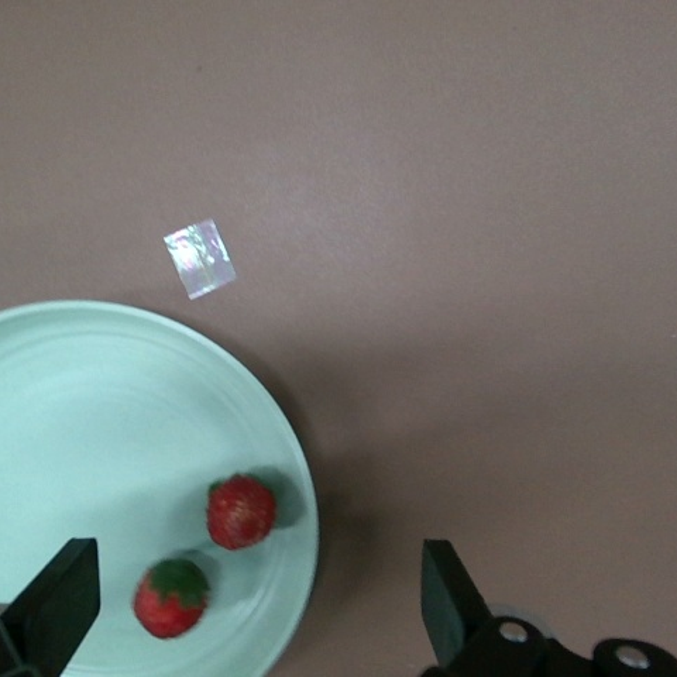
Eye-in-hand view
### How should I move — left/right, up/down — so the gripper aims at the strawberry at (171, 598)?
left by 0.043 m / down by 0.053 m

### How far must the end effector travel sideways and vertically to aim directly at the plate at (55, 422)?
left by 0.100 m / up by 0.019 m

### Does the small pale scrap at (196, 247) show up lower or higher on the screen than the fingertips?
higher

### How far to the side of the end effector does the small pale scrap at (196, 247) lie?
left by 0.035 m

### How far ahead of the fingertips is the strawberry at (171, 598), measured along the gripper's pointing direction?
approx. 0.064 m

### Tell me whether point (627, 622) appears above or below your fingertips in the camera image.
below

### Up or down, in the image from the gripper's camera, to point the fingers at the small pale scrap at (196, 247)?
up

